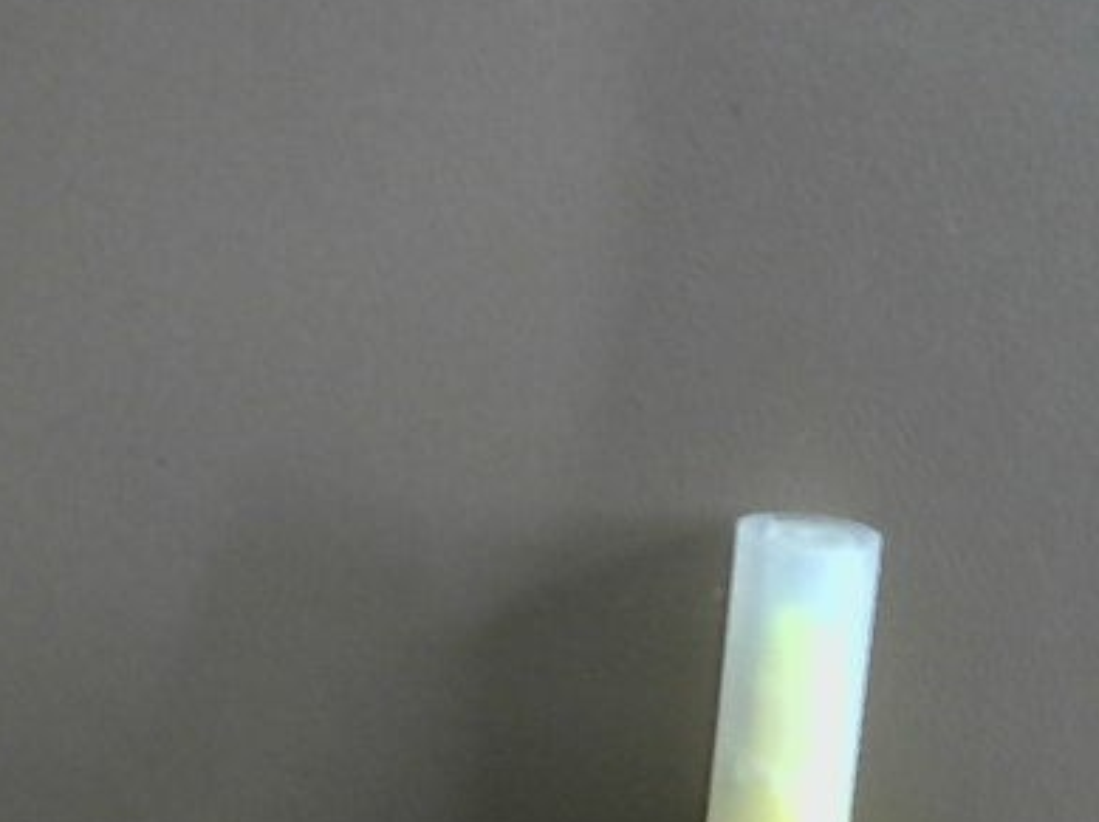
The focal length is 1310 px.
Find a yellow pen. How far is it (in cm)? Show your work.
Pixel: (806, 569)
Opposite edges: (713, 774), (851, 788)
Size in pixels = sqrt((851 - 713)^2 + (788 - 774)^2) = 139 px
Actual size: about 1.5 cm
Distance = focal length * actual size / size in pixels = 1310 * 1.5 / 139 = 14.1 cm
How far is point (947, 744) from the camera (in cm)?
14.9
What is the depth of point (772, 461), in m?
0.145
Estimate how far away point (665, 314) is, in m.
0.143
